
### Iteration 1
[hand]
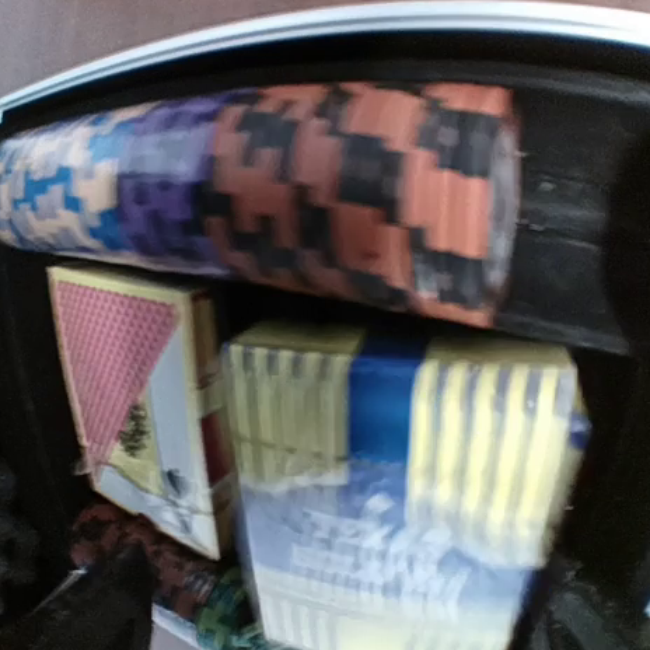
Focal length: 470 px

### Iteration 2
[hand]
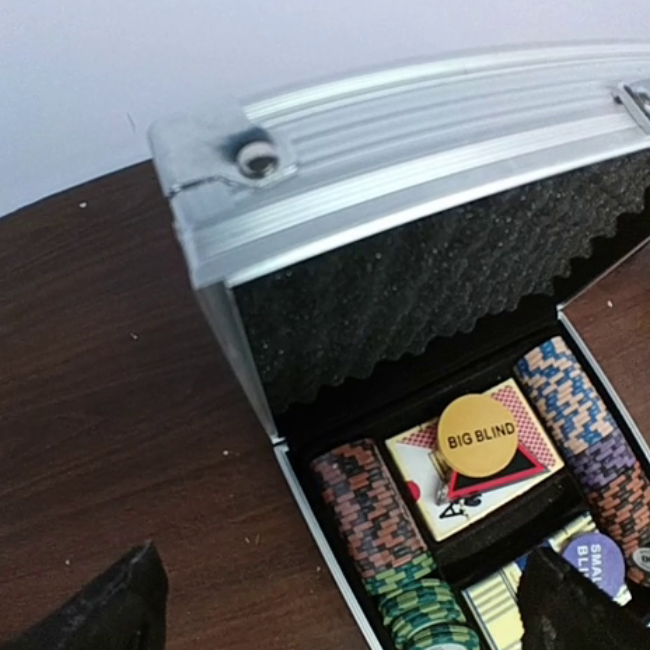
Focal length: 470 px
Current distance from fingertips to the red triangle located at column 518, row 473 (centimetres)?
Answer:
18
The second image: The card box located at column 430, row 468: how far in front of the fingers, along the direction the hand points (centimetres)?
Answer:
14
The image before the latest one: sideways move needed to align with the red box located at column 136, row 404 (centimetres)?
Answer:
left by 6
